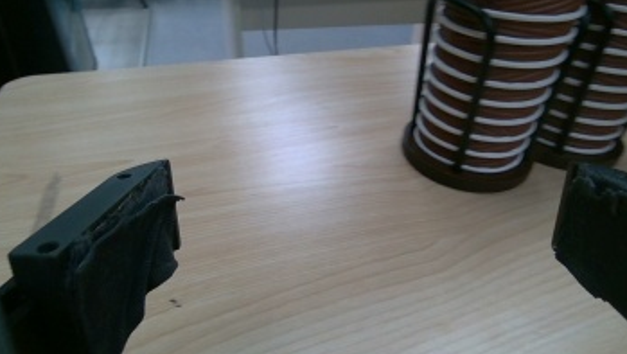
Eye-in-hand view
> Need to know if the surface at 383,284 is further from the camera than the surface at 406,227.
No
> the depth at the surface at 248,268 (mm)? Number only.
231
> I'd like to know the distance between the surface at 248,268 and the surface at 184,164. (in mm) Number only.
119
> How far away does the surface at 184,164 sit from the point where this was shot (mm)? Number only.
309
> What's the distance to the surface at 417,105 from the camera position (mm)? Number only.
323
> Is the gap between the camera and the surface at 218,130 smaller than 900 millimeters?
Yes
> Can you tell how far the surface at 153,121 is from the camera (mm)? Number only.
360
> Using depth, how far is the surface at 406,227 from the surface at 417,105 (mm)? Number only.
115
